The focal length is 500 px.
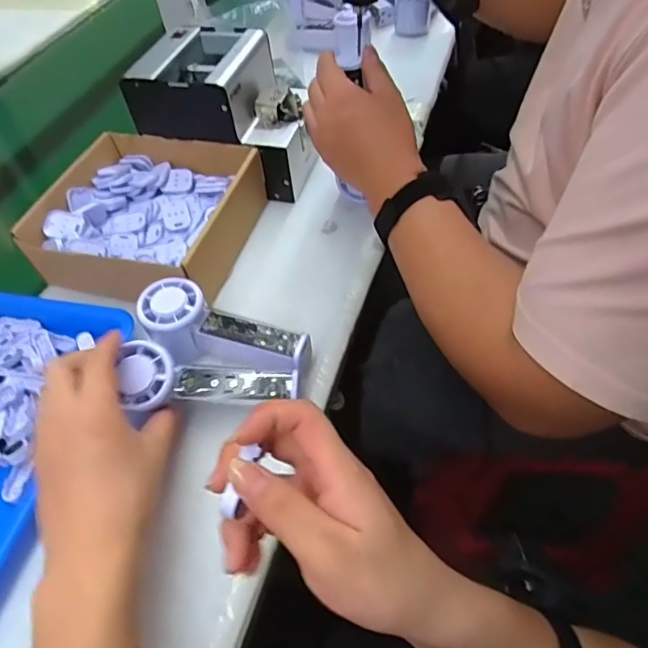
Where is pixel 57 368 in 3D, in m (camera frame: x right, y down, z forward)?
(-0.184, 0.031, 0.349)

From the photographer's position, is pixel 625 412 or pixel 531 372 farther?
pixel 531 372

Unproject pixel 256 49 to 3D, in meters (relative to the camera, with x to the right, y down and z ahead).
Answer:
(-0.077, -0.312, 0.573)

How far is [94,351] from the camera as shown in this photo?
35.5cm

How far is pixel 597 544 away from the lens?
2.958 ft

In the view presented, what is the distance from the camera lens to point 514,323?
1.099 feet

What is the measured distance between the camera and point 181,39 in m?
0.580

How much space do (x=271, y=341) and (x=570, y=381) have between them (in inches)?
9.21

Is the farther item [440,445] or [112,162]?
[112,162]

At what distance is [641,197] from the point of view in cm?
25.8

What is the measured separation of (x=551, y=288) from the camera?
307 millimetres

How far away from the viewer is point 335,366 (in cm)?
45.4

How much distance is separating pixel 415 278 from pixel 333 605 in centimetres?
25.5

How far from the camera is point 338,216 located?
57.3 centimetres

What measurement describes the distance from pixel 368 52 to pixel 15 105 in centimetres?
77.7

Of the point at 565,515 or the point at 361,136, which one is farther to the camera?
the point at 565,515

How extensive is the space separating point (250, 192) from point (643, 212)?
0.401 m

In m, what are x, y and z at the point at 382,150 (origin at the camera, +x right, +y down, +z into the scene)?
(0.051, -0.152, 0.442)

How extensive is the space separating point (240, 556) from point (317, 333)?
0.236m

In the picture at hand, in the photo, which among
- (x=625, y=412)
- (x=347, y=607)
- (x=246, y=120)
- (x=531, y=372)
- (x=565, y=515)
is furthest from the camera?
(x=565, y=515)

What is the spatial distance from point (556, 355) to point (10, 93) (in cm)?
104.5

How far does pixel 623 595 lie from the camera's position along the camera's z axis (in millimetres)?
859

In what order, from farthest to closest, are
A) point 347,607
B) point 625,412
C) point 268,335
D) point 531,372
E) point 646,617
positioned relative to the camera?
point 646,617 → point 268,335 → point 531,372 → point 625,412 → point 347,607
